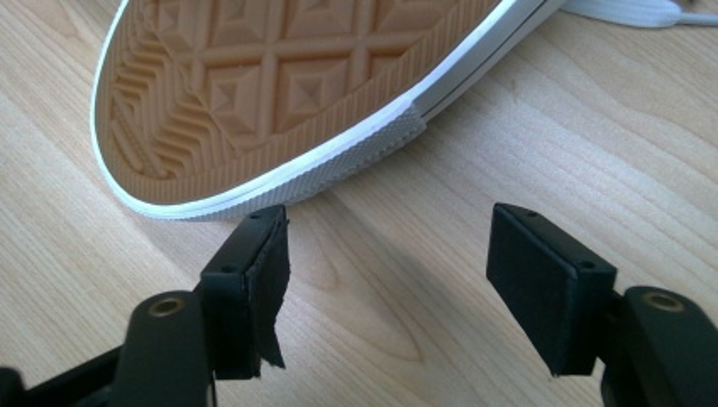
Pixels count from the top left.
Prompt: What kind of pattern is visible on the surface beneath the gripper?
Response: The surface displays a light wood-grain pattern.

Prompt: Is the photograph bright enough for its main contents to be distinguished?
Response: Yes, the lighting is sufficient for the main contents to be clearly distinguished.

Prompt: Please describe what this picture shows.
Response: The picture shows a shoe with a brown patterned sole and white edging lying on a pale wooden surface, with two black gripper fingers in the foreground.

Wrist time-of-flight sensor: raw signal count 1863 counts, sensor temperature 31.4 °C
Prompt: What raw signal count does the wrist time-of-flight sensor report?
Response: The sensor reports a raw signal count of 1863 counts.

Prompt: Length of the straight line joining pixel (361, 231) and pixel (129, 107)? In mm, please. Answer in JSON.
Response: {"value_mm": 87}

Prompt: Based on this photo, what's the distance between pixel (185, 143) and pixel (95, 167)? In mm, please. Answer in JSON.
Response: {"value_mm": 74}

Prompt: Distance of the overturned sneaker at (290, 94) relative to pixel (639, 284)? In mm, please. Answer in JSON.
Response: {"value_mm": 135}

